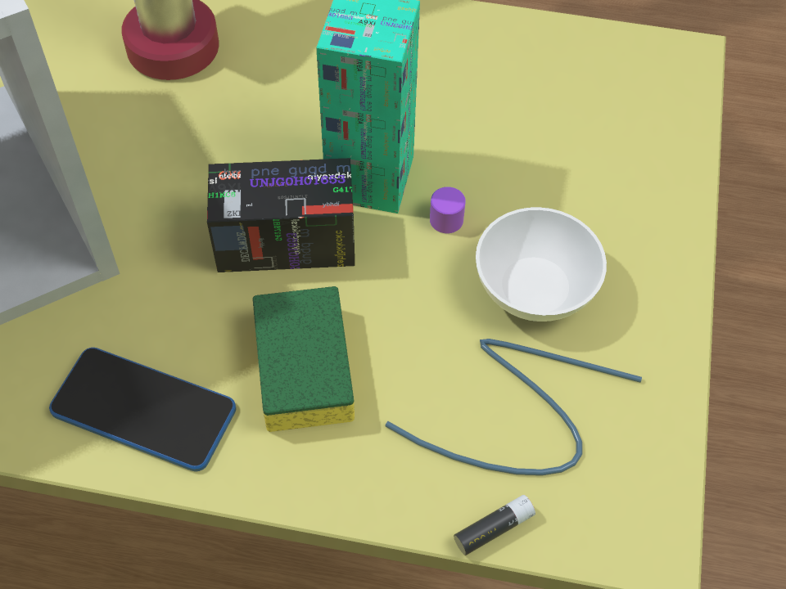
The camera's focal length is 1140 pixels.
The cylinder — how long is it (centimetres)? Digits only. 4.2
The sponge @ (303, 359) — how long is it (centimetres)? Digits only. 11.8
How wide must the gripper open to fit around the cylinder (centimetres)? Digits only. 3.0
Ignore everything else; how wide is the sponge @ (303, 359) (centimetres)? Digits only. 7.2
